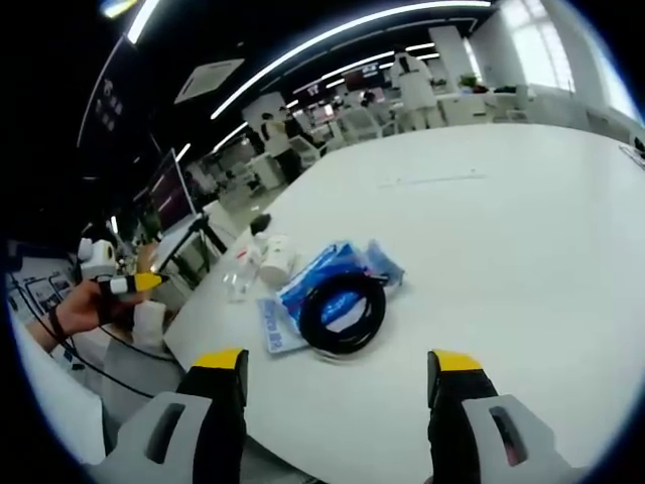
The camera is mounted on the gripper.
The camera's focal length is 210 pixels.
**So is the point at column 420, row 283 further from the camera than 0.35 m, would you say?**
Nope.

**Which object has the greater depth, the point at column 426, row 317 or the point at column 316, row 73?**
The point at column 316, row 73.

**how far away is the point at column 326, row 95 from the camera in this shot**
Approx. 2.77 m.

